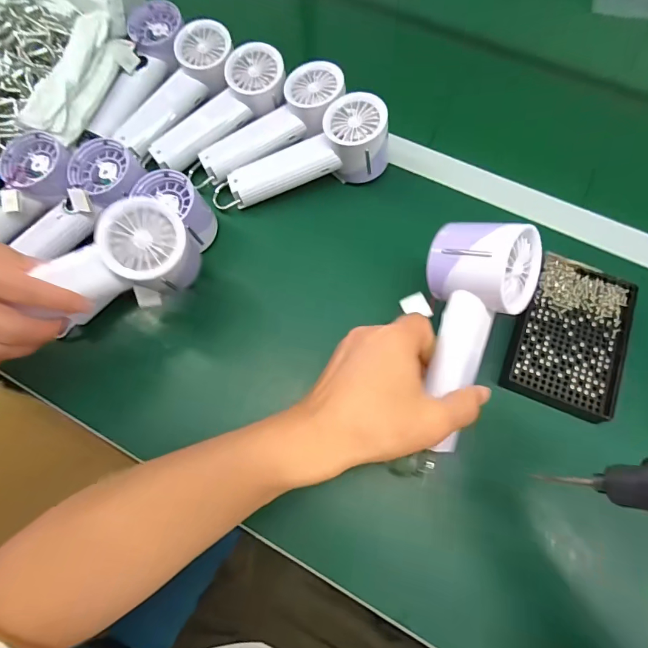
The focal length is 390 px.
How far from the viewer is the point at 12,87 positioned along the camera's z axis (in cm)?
44.7

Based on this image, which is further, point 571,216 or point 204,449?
point 571,216

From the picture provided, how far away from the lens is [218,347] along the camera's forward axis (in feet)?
1.536

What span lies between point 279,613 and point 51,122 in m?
0.574

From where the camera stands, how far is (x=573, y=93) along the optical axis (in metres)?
0.473

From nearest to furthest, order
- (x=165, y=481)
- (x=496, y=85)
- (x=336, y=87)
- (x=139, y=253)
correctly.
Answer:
(x=165, y=481)
(x=139, y=253)
(x=336, y=87)
(x=496, y=85)

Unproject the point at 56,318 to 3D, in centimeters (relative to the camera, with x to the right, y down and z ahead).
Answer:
(-20.5, -0.4, 30.2)

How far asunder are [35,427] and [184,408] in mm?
148

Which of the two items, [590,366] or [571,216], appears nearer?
[590,366]

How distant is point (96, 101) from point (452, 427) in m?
0.496

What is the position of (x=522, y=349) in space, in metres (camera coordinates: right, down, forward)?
(0.181, 0.023, 0.359)

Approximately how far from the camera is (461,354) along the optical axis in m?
0.284

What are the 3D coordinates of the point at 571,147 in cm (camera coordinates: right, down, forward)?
(31.1, -22.2, 49.6)

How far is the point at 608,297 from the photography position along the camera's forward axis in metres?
0.372

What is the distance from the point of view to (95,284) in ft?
0.986

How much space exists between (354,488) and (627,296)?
311 mm

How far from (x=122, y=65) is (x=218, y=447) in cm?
44.4

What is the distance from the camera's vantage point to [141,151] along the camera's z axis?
43.9 centimetres

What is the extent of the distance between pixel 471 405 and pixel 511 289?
0.087 m

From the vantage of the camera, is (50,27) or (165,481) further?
(50,27)

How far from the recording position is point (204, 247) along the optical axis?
40.4 centimetres

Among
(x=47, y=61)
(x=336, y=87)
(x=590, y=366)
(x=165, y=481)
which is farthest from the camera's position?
(x=47, y=61)

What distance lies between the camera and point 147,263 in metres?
0.296
